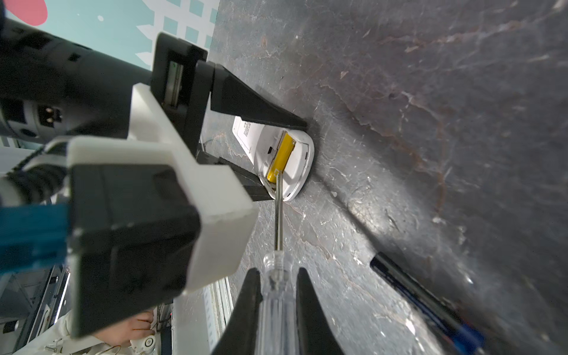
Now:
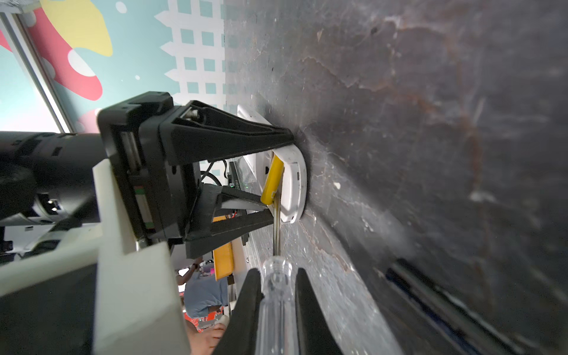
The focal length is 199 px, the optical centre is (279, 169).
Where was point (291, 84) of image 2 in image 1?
[303, 99]
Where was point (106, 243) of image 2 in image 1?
moved
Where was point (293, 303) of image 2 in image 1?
on the gripper
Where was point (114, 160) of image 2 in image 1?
moved
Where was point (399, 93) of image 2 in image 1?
[401, 144]
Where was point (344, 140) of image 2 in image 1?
[348, 162]
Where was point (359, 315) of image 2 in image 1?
[333, 292]
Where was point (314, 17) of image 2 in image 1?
[340, 58]
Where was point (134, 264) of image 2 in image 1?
moved
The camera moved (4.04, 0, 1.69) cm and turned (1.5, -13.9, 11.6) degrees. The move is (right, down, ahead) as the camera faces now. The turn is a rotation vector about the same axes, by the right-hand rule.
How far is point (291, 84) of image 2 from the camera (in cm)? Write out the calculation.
Same point in image 1: (303, 99)
Lens distortion: small
With the camera's turn undone = (303, 99) rotated by (-1.5, 13.9, -11.6) degrees = (338, 93)
Parallax in x = 338 - 291 = 47 px
Pixels from centre = 338 - 279 = 59 px
Depth = (focal length × move right - pixels from centre × move ahead) / parallax = (199 × 4.04 - 59 × 1.69) / 47 = (803.96 - 99.71) / 47 = 704.25 / 47 = 15.0 cm
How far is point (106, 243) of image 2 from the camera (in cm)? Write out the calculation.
Same point in image 1: it moved, so can't triangulate
Depth by eye ≈ 7.0 cm
